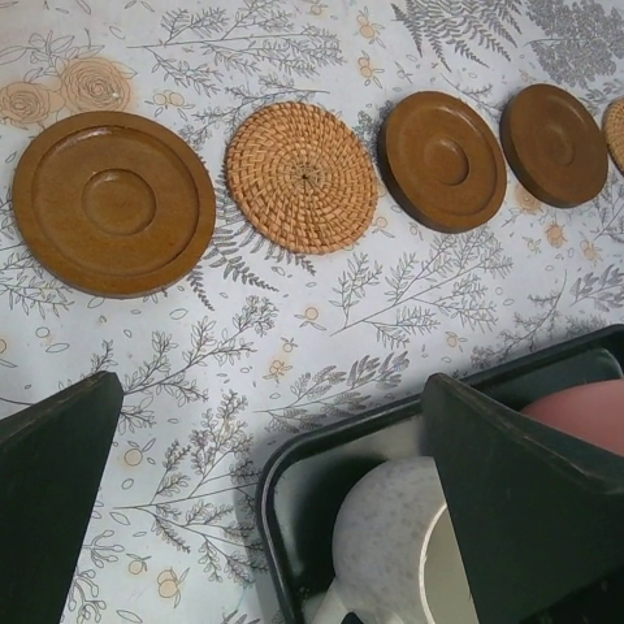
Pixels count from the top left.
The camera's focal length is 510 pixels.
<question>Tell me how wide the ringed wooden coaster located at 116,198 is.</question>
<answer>107mm</answer>
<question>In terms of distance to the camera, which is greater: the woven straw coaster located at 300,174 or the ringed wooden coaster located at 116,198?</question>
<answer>the woven straw coaster</answer>
